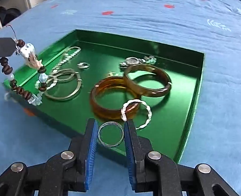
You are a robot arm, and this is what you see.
[request] i need the depth for the spot at (137, 90)
(in centimetres)
[reply] Approximately 22.4 cm.
[request] How far away does the spot at (190, 79) sit from the point where this was shot (centimetres)?
[reply] Approximately 26.4 cm.
[request] hey which is further back, the spot at (98, 45) or the spot at (20, 132)
[reply] The spot at (98, 45).
[request] So which is further, the spot at (89, 41) or the spot at (44, 136)?
[reply] The spot at (89, 41).
